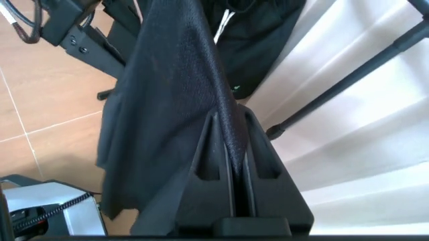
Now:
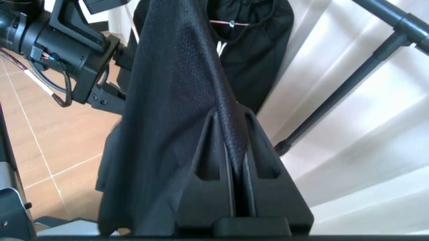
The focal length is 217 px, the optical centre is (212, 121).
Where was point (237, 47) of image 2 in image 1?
[244, 20]
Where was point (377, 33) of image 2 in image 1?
[393, 25]
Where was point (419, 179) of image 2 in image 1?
[400, 178]
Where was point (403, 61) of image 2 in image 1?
[414, 58]
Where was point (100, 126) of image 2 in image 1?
[84, 89]
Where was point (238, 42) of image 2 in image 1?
[246, 14]
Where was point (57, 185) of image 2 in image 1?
[32, 144]
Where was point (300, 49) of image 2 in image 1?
[308, 33]
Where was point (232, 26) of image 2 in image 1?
out of view
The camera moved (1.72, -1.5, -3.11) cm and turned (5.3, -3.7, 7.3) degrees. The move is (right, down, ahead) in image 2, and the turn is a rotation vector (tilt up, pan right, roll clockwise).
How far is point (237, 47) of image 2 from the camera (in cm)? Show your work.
Match in image 1: (244, 20)
Lens distortion: small
With the camera's turn undone = (244, 20) rotated by (-5.3, 3.7, -7.3) degrees = (245, 39)
Shift in x = 245 - 237 = 8 px, too small to triangulate
Estimated depth: about 65.6 cm
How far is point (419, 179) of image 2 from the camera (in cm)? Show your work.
Match in image 1: (400, 178)
Lens distortion: too large to triangulate
Estimated depth: about 52.8 cm
